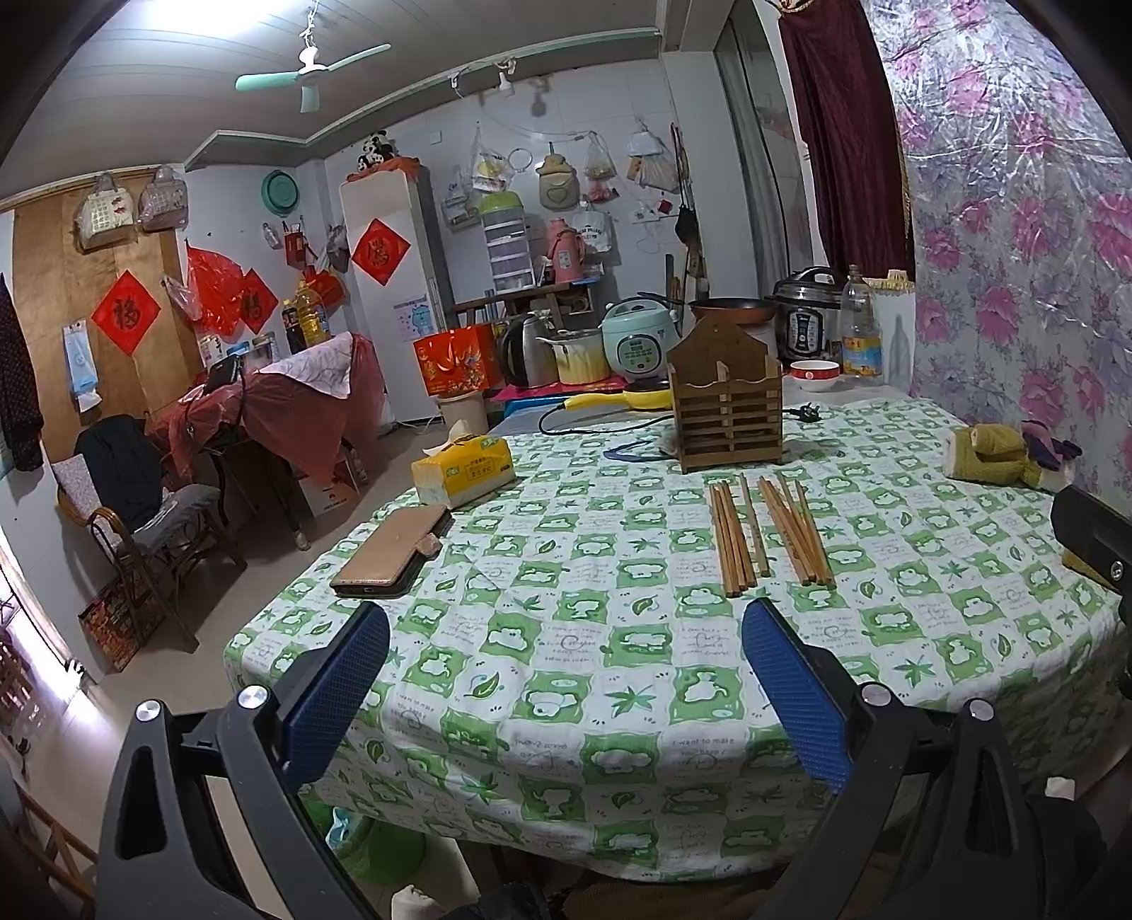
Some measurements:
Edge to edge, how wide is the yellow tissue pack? 81mm
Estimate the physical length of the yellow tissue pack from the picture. 143mm
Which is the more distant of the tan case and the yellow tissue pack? the yellow tissue pack
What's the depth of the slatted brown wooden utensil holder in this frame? 512mm
